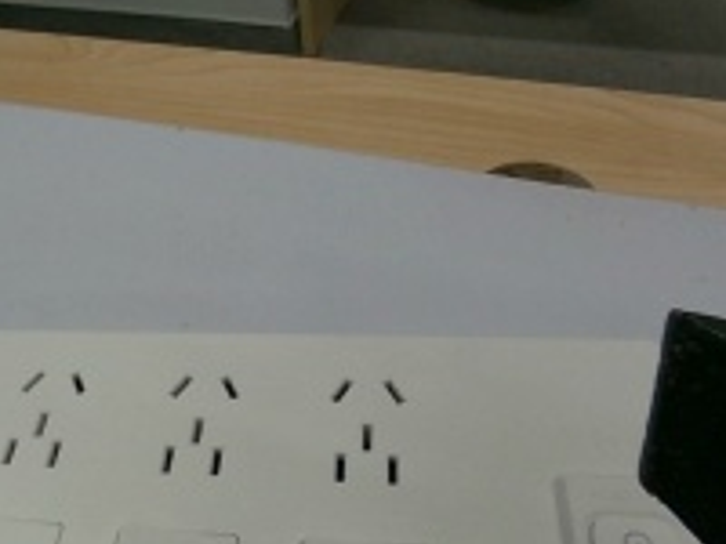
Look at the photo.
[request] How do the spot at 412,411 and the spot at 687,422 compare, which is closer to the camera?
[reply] spot at 687,422
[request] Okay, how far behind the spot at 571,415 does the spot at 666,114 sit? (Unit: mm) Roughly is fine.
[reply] 164
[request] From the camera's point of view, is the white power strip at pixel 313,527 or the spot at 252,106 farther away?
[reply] spot at 252,106
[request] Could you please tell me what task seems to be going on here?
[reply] Possibly working with a power strip
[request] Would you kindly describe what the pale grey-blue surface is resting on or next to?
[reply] The pale grey-blue surface is next to a light wooden edge.
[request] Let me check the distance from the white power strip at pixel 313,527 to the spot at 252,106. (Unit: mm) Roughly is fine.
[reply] 250
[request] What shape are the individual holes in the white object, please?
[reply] Narrow, straight slots
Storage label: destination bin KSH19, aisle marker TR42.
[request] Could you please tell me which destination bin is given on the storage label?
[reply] The destination bin is KSH19.
